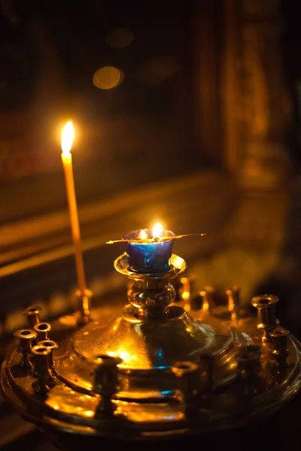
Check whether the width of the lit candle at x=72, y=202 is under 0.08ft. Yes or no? yes
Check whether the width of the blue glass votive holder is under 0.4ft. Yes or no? yes
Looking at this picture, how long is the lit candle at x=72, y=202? Looks like 0.7ft.
